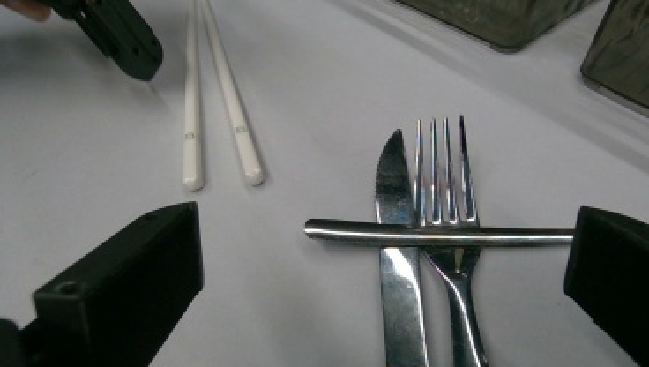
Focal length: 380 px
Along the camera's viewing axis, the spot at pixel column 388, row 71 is 21.0 cm out.
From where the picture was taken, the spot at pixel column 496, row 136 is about 17.0 cm away.
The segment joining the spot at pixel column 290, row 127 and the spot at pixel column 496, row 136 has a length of 9.8 cm.
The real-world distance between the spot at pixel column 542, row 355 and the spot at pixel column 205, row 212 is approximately 13.5 cm.
